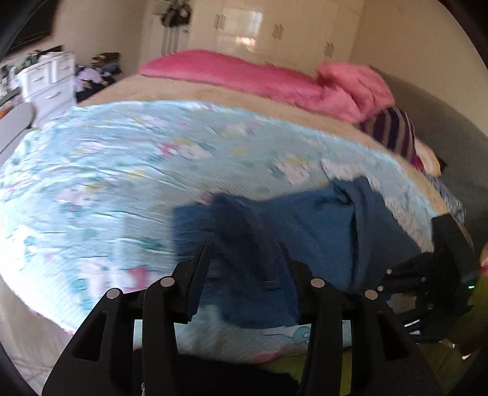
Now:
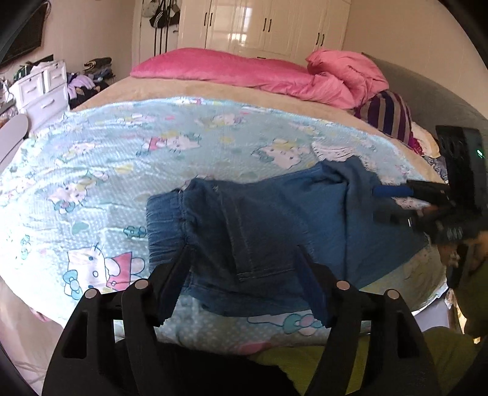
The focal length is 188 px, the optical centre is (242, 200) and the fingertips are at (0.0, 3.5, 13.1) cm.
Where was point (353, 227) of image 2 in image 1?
[360, 251]
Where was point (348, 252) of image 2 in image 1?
[355, 274]
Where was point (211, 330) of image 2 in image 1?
[227, 341]
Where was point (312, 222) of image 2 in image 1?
[323, 243]
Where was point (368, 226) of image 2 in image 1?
[373, 249]
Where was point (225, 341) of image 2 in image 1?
[239, 351]
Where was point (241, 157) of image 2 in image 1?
[254, 171]
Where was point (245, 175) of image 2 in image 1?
[259, 191]
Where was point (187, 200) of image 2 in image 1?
[212, 212]
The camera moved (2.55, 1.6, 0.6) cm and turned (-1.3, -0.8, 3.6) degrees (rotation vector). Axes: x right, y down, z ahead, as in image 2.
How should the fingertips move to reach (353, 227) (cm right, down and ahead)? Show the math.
Same point in image 1: (360, 251)
Lens distortion: too large to triangulate
Depth by eye ≈ 23.3 cm
Right of the camera ≈ 15.9 cm
Down from the camera ≈ 3.9 cm
Offset = (right, down, depth) - fingertips = (15.9, 3.9, 23.3) - (0.0, 3.5, 13.1) = (15.9, 0.4, 10.2) cm
Would closing now pinch that exact spot? no
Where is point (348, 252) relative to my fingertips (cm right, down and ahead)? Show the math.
Same point in image 1: (355, 274)
Lens distortion: too large to triangulate
Depth by eye ≈ 20.7 cm
Right of the camera ≈ 13.7 cm
Down from the camera ≈ 6.6 cm
Offset = (right, down, depth) - fingertips = (13.7, 6.6, 20.7) - (0.0, 3.5, 13.1) = (13.7, 3.1, 7.6) cm
Would closing now pinch that exact spot? no
